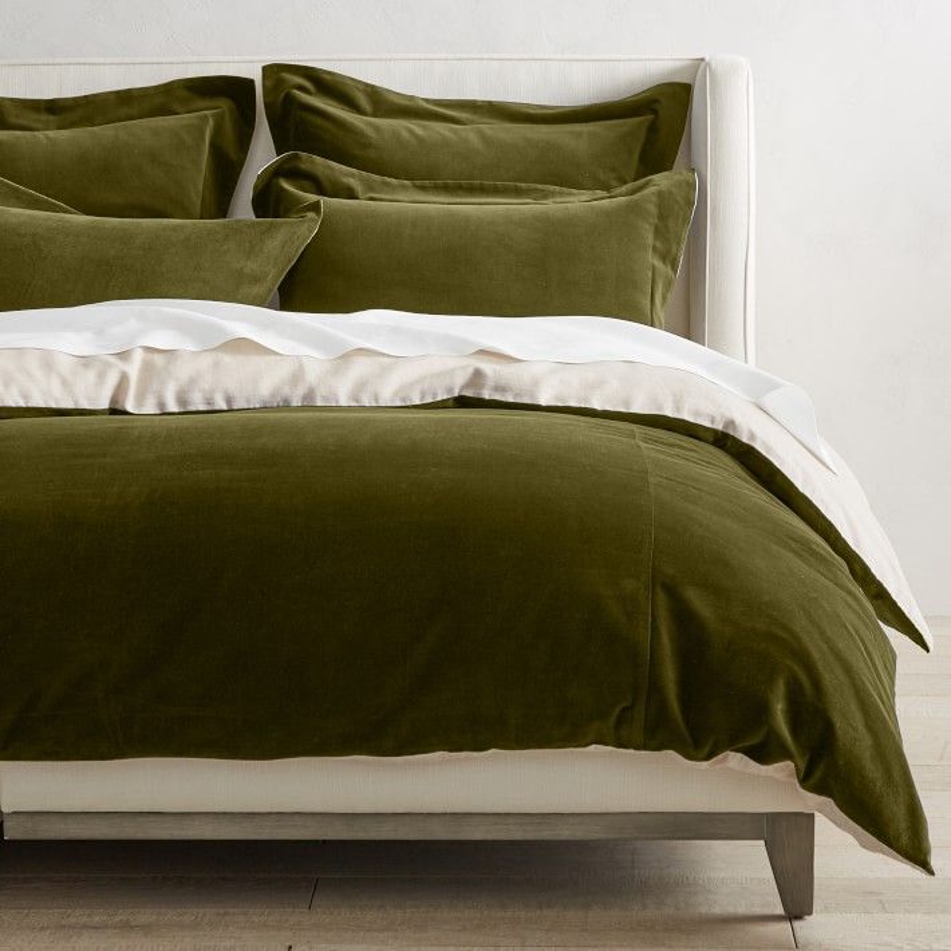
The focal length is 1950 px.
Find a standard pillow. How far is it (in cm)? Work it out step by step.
Position in the image: (480, 245)
Edges: (255, 209), (681, 253)
Size in pixels = sqrt((681 - 255)^2 + (253 - 209)^2) = 428 px
True size ≈ 87.2 cm
Distance = focal length * true size / size in pixels = 1950 * 87.2 / 428 = 397.3 cm
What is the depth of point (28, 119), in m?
4.361
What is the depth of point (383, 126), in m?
4.232
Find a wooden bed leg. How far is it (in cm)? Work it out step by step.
Position in the image: (792, 859)
Edges: (786, 812), (798, 916)
Size in pixels = sqrt((798 - 786)^2 + (916 - 812)^2) = 105 px
True size ≈ 14.6 cm
Distance = focal length * true size / size in pixels = 1950 * 14.6 / 105 = 271.1 cm
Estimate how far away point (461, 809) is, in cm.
268.1
